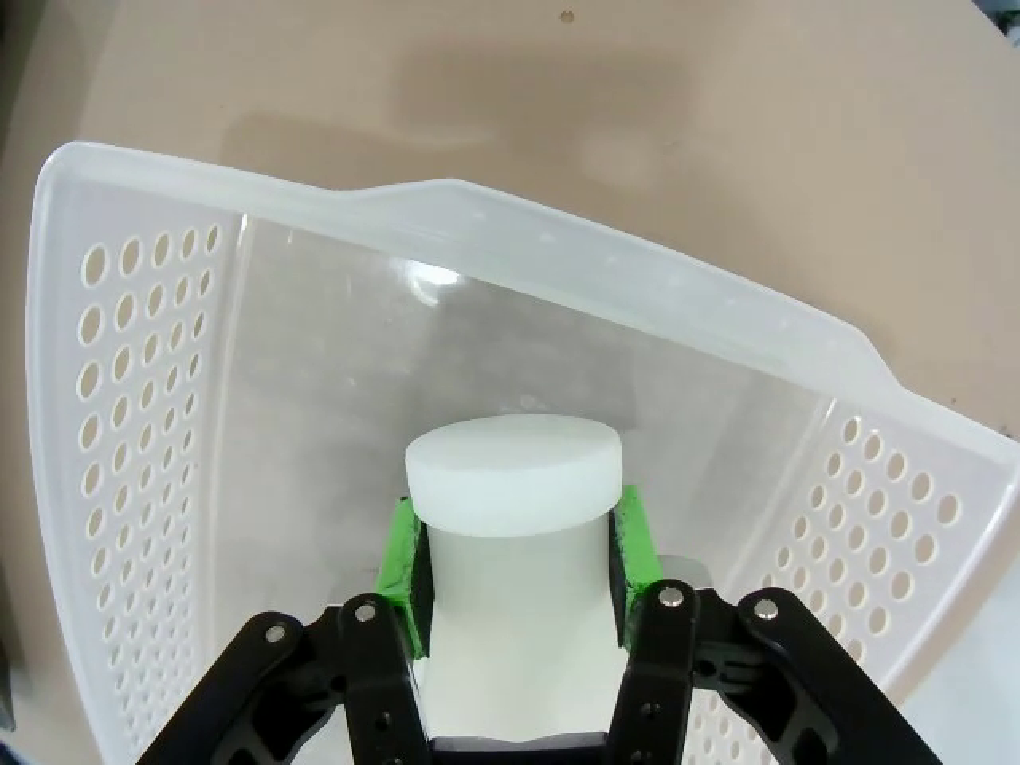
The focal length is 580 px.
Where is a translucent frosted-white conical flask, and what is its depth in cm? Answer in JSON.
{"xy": [515, 464], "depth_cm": 12.3}
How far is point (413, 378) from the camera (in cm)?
15.8
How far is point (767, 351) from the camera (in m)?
0.085
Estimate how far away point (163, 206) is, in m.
0.103
